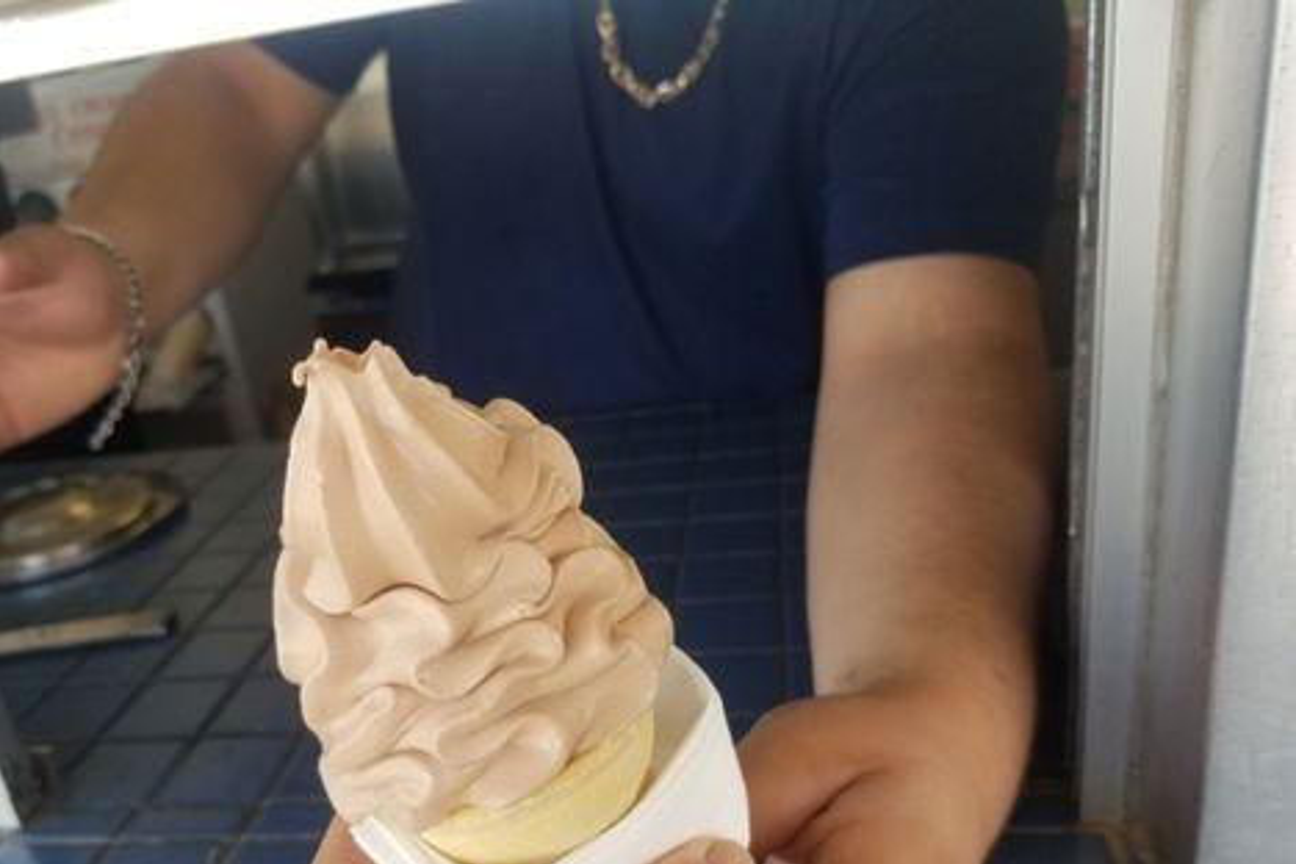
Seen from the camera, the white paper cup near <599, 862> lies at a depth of 37.0 cm.
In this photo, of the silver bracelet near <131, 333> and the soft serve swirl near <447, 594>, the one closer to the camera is the soft serve swirl.
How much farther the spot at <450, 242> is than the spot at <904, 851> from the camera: 33.9 cm.
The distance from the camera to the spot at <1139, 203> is 38.7 cm.
